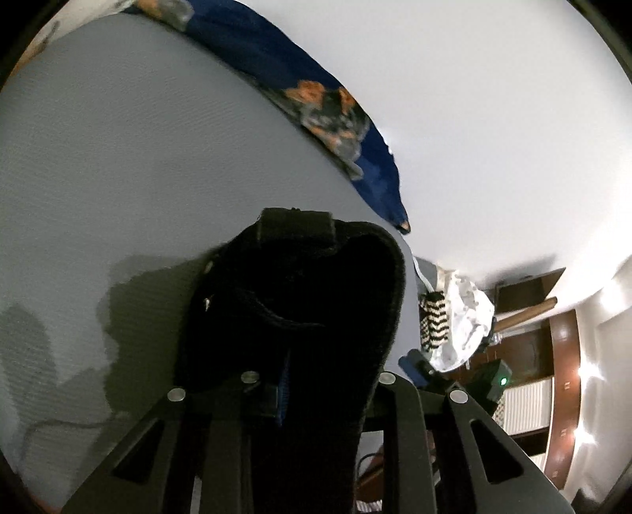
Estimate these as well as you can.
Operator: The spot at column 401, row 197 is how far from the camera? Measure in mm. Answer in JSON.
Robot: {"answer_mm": 775}
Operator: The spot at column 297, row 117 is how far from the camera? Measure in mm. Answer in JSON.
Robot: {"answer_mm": 429}
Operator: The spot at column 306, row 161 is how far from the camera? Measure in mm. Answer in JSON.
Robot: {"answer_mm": 446}
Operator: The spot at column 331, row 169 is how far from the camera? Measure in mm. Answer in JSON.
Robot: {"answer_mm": 524}
